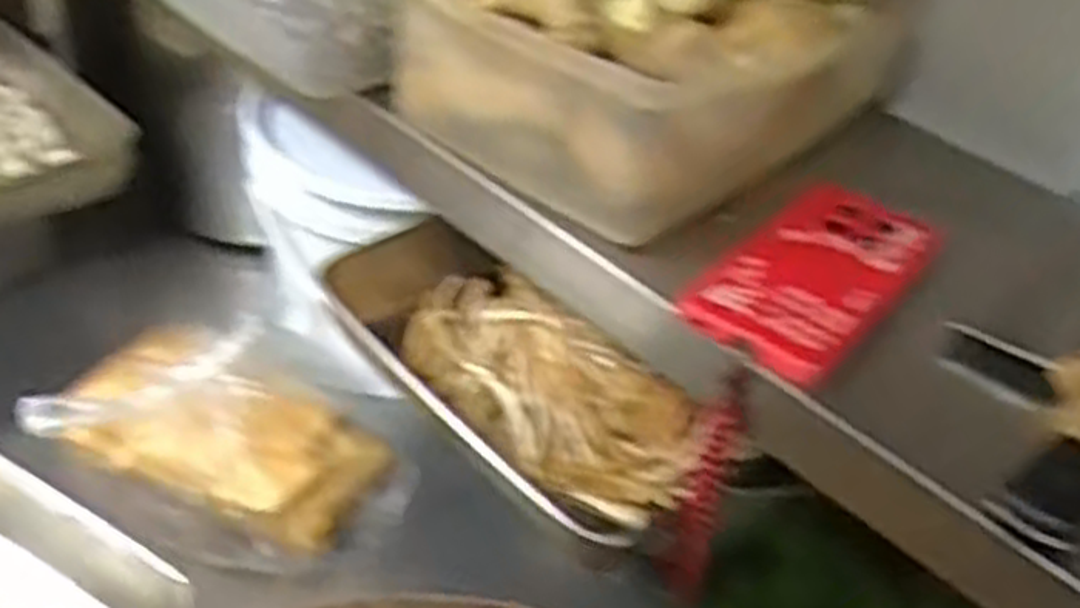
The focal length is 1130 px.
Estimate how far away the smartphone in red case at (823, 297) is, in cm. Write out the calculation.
Edges: (892, 209), (753, 361)
Real size: about 10.2 cm
Apparent size = sqrt((892 - 753)^2 + (361 - 209)^2) = 206 px
Distance from the camera = focal length * real size / apparent size = 1130 * 10.2 / 206 = 56.0 cm
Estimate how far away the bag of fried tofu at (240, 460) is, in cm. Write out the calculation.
Edges: (16, 402), (416, 485)
Real size: about 26.7 cm
Apparent size = sqrt((416 - 16)^2 + (485 - 402)^2) = 409 px
Distance from the camera = focal length * real size / apparent size = 1130 * 26.7 / 409 = 73.8 cm
